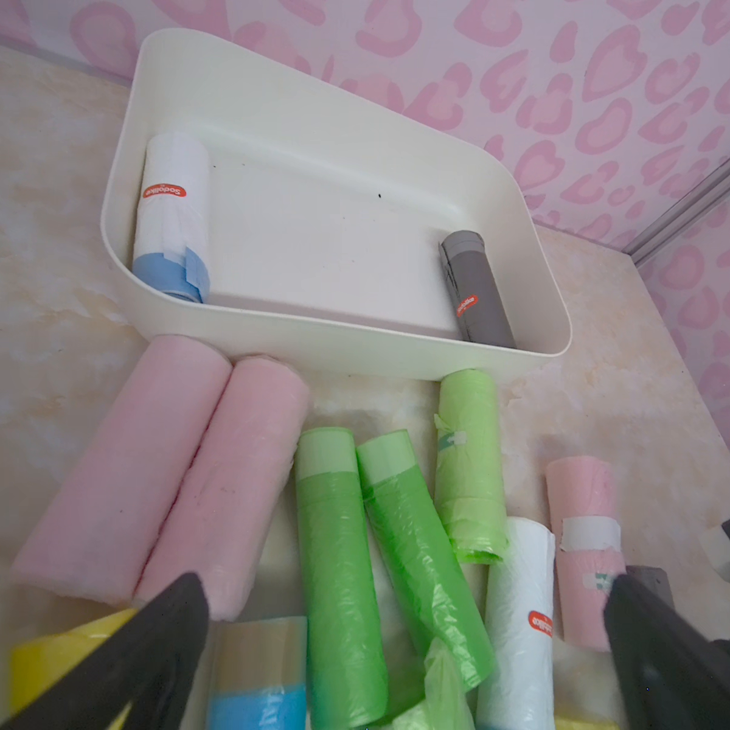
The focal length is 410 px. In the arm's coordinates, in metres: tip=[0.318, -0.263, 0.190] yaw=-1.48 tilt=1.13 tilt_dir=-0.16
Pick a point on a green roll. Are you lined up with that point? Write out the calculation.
Green roll: at (347, 660)
Going straight down, the gripper lands at: (273, 629)
Error right in the image: about 0.039 m
Error up in the image: about -0.013 m
Image right, in the arm's axes = (cos(yaw), sin(yaw)) = (cos(-1.48), sin(-1.48)) = (0.091, -0.996)
Image up, in the arm's axes = (-sin(yaw), cos(yaw)) = (0.996, 0.091)
Move = error right * image right + error up * image up = 0.039 * (0.091, -0.996) + (-0.013) * (0.996, 0.091) = (-0.009, -0.040) m
New position = tip + move = (0.318, -0.263) + (-0.009, -0.040) = (0.309, -0.303) m
Length of the move = sqrt((-0.009)^2 + (-0.040)^2) = 0.041 m
Lined up (within 0.02 m)? 0.041 >= 0.02, so no
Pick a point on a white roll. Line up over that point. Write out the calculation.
White roll: at (517, 690)
Going straight down, the gripper lands at: (273, 629)
Error right in the image: about 0.144 m
Error up in the image: about -0.027 m
Image right, in the arm's axes = (cos(yaw), sin(yaw)) = (cos(-1.48), sin(-1.48)) = (0.091, -0.996)
Image up, in the arm's axes = (-sin(yaw), cos(yaw)) = (0.996, 0.091)
Move = error right * image right + error up * image up = 0.144 * (0.091, -0.996) + (-0.027) * (0.996, 0.091) = (-0.014, -0.146) m
New position = tip + move = (0.318, -0.263) + (-0.014, -0.146) = (0.304, -0.409) m
Length of the move = sqrt((-0.014)^2 + (-0.146)^2) = 0.147 m
Lined up before the move (within 0.02 m)? 0.147 >= 0.02, so no
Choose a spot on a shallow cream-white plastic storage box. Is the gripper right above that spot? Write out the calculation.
Shallow cream-white plastic storage box: at (342, 188)
Going straight down, the gripper lands at: (273, 629)
Error right in the image: about 0.014 m
Error up in the image: about 0.374 m
Image right, in the arm's axes = (cos(yaw), sin(yaw)) = (cos(-1.48), sin(-1.48)) = (0.091, -0.996)
Image up, in the arm's axes = (-sin(yaw), cos(yaw)) = (0.996, 0.091)
Move = error right * image right + error up * image up = 0.014 * (0.091, -0.996) + 0.374 * (0.996, 0.091) = (0.374, 0.020) m
New position = tip + move = (0.318, -0.263) + (0.374, 0.020) = (0.692, -0.243) m
Length of the move = sqrt(0.374^2 + 0.020^2) = 0.375 m
Lined up (within 0.02 m)? 0.375 >= 0.02, so no
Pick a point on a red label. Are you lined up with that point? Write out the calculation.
Red label: at (164, 188)
Going straight down, the gripper lands at: (273, 629)
Error right in the image: about -0.117 m
Error up in the image: about 0.238 m
Image right, in the arm's axes = (cos(yaw), sin(yaw)) = (cos(-1.48), sin(-1.48)) = (0.091, -0.996)
Image up, in the arm's axes = (-sin(yaw), cos(yaw)) = (0.996, 0.091)
Move = error right * image right + error up * image up = -0.117 * (0.091, -0.996) + 0.238 * (0.996, 0.091) = (0.226, 0.138) m
New position = tip + move = (0.318, -0.263) + (0.226, 0.138) = (0.544, -0.125) m
Length of the move = sqrt(0.226^2 + 0.138^2) = 0.265 m
Lined up (within 0.02 m)? 0.265 >= 0.02, so no
